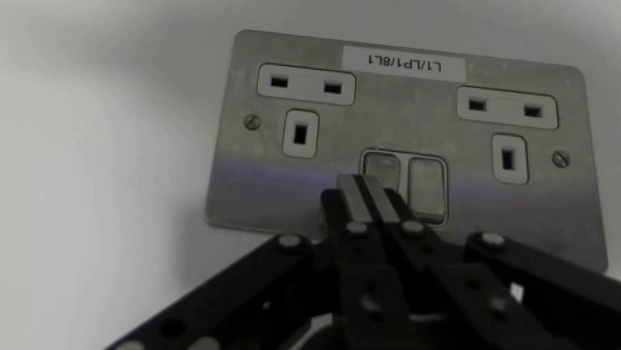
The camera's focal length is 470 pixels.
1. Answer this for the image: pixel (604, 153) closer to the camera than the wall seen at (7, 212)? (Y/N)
N.
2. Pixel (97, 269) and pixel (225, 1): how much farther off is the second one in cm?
The additional distance from the camera to pixel (225, 1), beyond pixel (97, 269), is 4 cm.
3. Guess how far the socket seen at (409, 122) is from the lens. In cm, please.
In this image, the depth of the socket seen at (409, 122) is roughly 19 cm.
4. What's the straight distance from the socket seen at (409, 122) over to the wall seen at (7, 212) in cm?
The socket seen at (409, 122) and the wall seen at (7, 212) are 16 cm apart.
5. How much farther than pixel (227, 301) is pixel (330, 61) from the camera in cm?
From the viewpoint, pixel (330, 61) is farther than pixel (227, 301) by approximately 10 cm.
